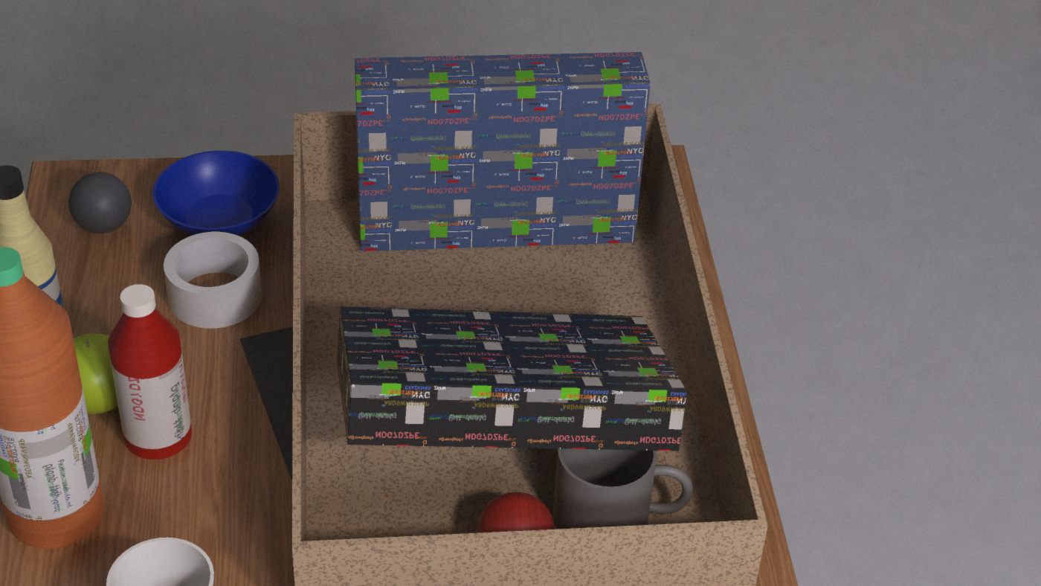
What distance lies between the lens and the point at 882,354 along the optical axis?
9.281ft

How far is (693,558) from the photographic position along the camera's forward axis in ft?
4.904

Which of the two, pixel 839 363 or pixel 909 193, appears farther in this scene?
pixel 909 193

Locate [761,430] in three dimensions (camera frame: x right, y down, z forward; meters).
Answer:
(0.373, 0.213, 2.692)

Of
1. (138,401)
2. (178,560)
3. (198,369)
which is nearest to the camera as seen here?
(178,560)

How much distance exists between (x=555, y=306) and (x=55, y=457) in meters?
0.566

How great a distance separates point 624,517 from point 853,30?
2.168 meters

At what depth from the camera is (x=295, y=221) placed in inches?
68.58

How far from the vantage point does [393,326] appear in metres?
1.605

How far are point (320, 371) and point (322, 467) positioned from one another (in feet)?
0.423

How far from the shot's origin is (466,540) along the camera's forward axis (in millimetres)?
1450

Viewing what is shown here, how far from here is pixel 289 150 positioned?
10.374 ft

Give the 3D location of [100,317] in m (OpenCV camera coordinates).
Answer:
(-0.435, 0.026, 1.802)

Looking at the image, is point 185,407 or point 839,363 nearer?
point 185,407

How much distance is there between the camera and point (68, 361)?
1.460 metres

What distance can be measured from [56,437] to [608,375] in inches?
18.92

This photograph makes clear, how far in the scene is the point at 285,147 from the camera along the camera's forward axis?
316.8 centimetres
